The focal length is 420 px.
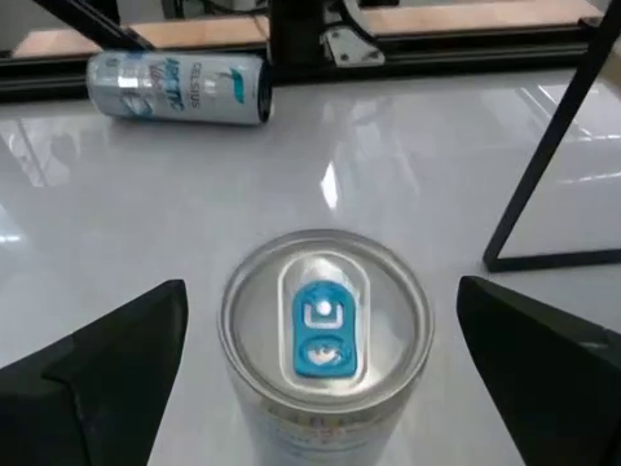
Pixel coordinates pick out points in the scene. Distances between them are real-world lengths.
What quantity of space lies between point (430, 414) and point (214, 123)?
11.98 inches

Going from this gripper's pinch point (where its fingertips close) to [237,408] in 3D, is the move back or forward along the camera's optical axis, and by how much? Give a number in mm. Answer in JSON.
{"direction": "forward", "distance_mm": 109}

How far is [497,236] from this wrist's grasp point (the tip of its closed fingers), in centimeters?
18.9

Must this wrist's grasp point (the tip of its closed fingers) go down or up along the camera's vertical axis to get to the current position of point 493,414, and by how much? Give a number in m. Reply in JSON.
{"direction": "down", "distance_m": 0.075}

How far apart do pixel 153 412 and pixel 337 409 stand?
0.123ft

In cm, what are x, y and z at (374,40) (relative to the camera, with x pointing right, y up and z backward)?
(6.6, 20.0, -43.9)

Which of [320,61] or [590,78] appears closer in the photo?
[590,78]

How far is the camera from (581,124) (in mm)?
392

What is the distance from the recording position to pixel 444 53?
17.90 inches

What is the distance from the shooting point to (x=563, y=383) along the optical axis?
2.99 inches

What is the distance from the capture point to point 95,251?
289 millimetres

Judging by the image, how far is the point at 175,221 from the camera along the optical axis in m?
0.308

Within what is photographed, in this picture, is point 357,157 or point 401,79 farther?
point 401,79

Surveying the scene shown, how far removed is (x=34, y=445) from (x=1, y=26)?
291.4cm

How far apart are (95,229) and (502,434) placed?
11.44 inches

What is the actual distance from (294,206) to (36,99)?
1.026 ft

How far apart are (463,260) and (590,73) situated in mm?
138

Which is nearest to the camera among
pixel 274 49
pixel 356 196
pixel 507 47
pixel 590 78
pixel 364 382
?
pixel 364 382

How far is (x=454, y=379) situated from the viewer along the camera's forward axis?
0.232m

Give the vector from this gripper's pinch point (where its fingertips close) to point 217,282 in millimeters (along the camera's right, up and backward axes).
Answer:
(-64, -15, -162)

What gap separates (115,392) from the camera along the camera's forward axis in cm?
6.6

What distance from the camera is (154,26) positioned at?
52.6 centimetres

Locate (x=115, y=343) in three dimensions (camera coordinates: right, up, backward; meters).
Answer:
(-0.032, -0.018, -0.067)

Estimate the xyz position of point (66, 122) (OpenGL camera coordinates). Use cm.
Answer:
(-24.0, 10.9, -39.5)

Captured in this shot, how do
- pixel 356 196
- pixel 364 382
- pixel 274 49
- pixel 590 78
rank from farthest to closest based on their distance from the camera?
pixel 274 49 > pixel 356 196 > pixel 590 78 > pixel 364 382

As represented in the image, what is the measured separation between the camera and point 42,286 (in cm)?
26.8

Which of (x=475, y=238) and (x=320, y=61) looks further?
(x=320, y=61)
